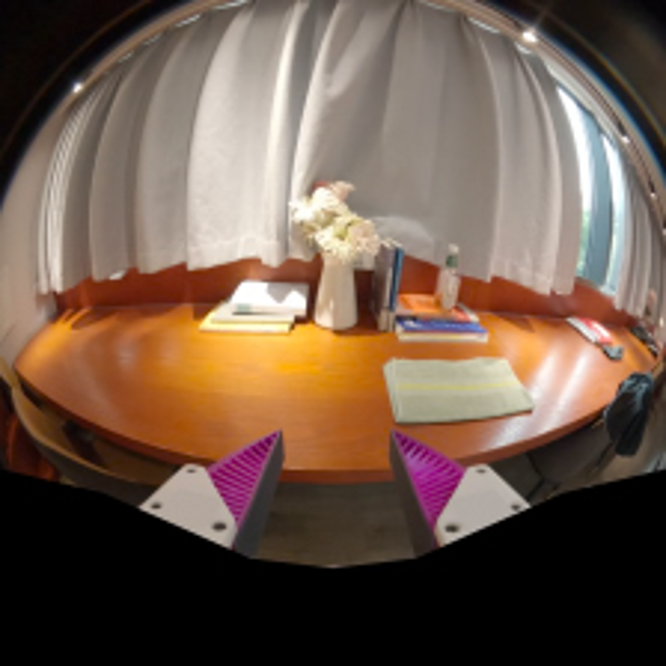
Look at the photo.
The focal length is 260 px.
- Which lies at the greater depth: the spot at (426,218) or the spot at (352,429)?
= spot at (426,218)
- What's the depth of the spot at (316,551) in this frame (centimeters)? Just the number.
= 74.5
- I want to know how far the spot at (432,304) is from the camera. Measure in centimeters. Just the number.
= 78.8
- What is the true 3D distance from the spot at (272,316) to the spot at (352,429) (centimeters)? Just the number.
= 42.6
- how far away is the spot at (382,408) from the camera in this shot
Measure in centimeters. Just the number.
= 47.5
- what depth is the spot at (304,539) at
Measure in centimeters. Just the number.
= 79.4
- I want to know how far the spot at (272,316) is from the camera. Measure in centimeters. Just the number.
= 73.2
